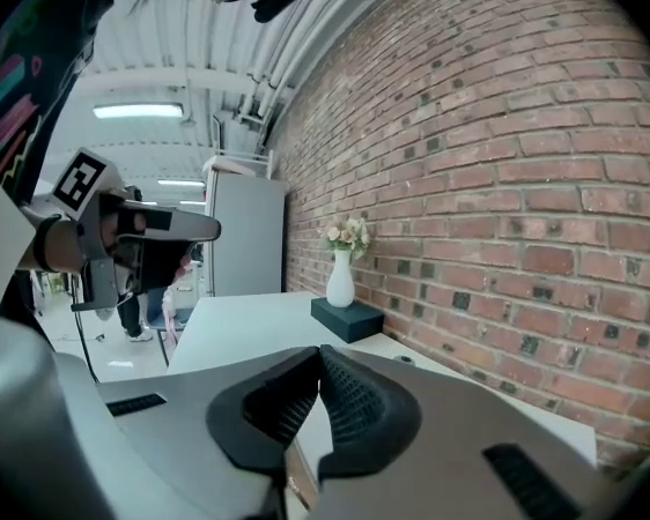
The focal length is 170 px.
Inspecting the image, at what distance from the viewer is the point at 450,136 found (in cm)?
36.3

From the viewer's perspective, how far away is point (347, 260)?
62.9cm

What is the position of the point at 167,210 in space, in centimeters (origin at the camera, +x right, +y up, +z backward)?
(-15.5, 4.9, -13.4)

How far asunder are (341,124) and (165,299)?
5.580 feet

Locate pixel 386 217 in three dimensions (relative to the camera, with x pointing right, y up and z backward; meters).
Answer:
(0.211, 0.144, -0.574)

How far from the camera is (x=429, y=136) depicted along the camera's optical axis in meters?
0.42

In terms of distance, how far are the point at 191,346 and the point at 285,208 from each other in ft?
4.42

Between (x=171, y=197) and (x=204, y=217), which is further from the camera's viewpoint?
(x=171, y=197)

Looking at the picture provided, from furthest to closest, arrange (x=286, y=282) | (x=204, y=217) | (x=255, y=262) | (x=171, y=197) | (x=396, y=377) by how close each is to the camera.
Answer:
(x=171, y=197), (x=286, y=282), (x=255, y=262), (x=204, y=217), (x=396, y=377)

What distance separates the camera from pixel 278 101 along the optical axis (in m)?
1.78

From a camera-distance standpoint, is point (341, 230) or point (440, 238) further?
point (341, 230)

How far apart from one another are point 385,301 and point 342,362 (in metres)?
0.54

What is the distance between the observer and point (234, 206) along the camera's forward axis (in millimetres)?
1134

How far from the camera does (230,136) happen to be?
2.25m

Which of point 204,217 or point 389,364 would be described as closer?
point 389,364

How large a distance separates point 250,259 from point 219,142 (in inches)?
102.94

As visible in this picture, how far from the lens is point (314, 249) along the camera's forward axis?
1044 millimetres

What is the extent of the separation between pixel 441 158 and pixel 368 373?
21.74 inches

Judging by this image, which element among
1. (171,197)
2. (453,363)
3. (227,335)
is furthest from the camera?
(171,197)

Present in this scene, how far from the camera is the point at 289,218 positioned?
1.42m

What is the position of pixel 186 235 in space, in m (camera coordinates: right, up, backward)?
(-0.145, 0.026, -0.154)

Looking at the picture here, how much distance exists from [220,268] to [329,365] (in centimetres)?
126.9

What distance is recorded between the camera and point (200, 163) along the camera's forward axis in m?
3.62
